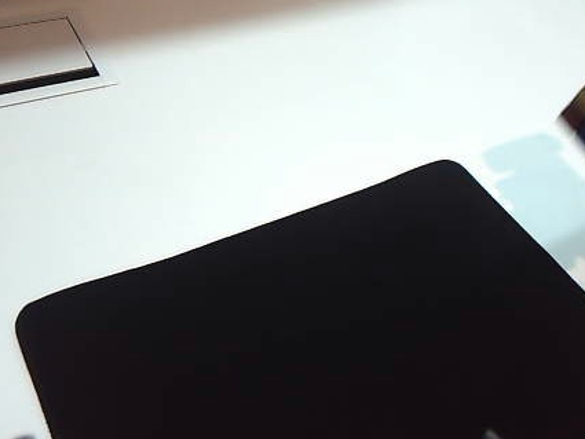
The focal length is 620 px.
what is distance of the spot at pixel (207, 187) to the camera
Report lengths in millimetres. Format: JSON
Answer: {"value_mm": 480}
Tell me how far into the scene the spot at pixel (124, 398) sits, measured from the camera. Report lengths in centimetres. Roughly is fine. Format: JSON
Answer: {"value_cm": 37}
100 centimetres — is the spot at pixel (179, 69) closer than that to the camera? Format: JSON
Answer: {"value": true}
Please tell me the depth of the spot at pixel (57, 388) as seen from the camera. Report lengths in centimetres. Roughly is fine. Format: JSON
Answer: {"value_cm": 36}
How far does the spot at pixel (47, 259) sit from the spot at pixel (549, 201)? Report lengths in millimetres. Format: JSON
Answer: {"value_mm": 393}
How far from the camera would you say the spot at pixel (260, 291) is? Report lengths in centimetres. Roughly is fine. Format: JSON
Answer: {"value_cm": 42}
